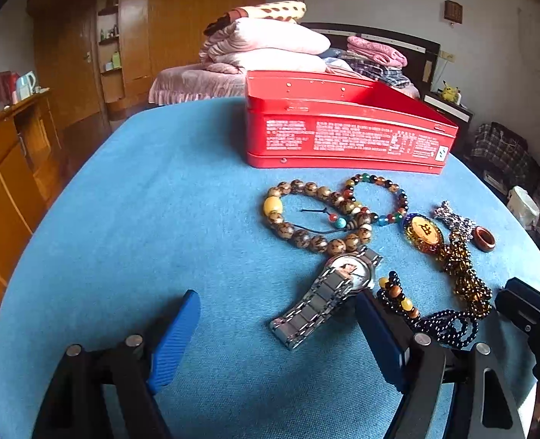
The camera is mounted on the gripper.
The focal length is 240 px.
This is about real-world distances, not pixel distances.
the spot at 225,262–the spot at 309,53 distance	58 inches.
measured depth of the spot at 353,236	6 inches.
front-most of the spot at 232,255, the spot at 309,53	The spot at 232,255.
